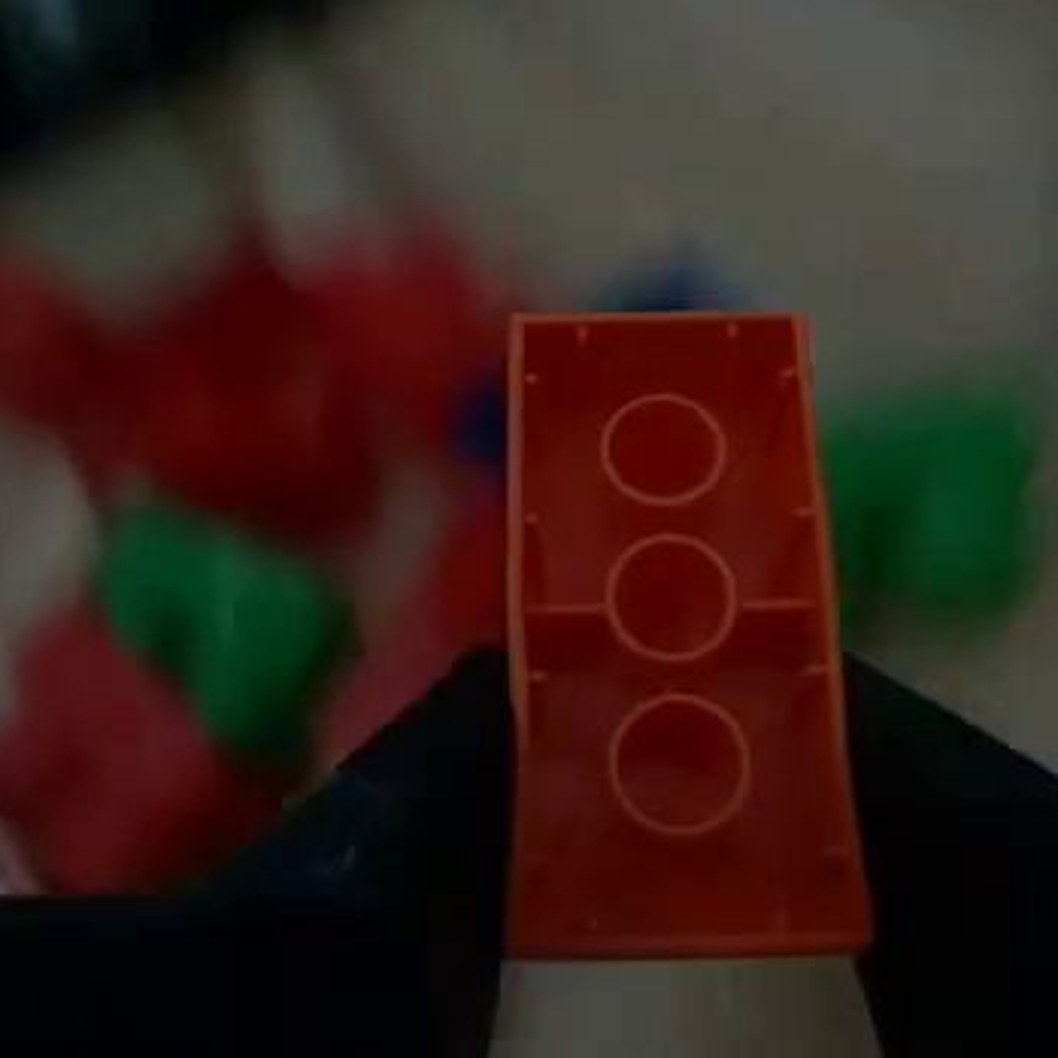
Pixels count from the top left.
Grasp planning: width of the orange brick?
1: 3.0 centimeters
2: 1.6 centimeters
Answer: 1
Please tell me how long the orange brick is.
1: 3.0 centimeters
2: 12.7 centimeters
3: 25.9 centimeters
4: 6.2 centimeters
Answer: 4
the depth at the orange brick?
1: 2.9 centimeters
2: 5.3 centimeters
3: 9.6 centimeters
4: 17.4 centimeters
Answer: 3
